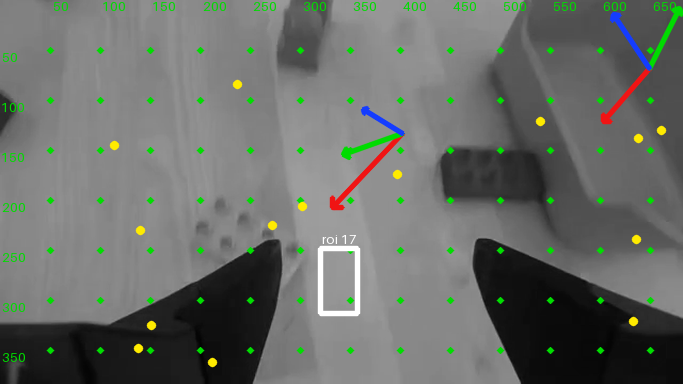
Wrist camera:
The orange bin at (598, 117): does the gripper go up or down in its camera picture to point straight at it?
Up.
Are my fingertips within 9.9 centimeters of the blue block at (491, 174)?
No.
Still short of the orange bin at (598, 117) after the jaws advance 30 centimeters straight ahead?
No.
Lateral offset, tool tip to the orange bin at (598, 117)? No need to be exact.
20 centimeters right.
